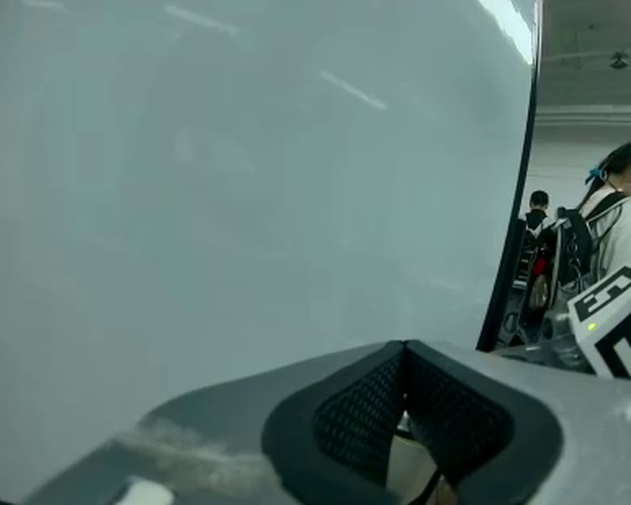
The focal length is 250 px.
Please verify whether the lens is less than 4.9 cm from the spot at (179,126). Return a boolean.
False
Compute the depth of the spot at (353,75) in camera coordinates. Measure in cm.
Somewhere near 13.7 cm.
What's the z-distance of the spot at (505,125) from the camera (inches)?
Around 8.6 in.
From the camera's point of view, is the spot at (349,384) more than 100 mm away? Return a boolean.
False
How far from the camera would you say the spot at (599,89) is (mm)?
The camera is 969 mm from the spot at (599,89).
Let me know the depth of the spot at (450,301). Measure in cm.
Depth: 24.8 cm.
